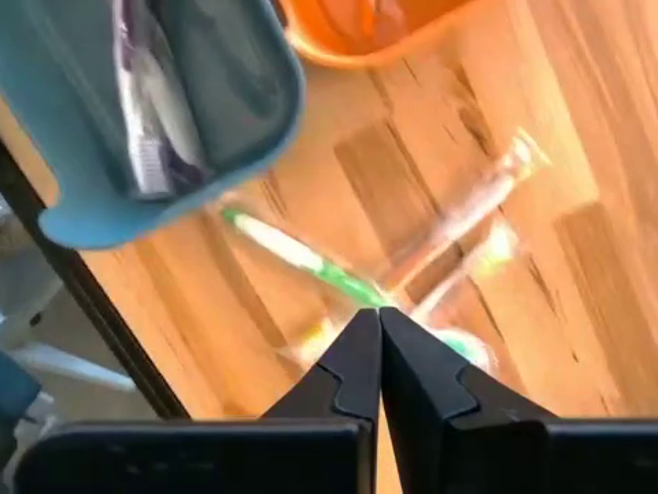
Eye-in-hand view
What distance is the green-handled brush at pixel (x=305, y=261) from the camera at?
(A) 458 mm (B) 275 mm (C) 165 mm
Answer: (B) 275 mm
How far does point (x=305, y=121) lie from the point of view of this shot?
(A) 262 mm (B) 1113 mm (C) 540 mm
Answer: (A) 262 mm
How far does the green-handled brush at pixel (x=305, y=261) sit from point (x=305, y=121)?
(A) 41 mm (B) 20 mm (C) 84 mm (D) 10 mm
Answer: (C) 84 mm
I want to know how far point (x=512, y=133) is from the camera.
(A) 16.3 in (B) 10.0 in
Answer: (B) 10.0 in
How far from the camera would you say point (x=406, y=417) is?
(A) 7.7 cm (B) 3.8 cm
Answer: (A) 7.7 cm
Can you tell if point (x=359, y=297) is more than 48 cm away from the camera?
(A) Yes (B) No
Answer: (B) No
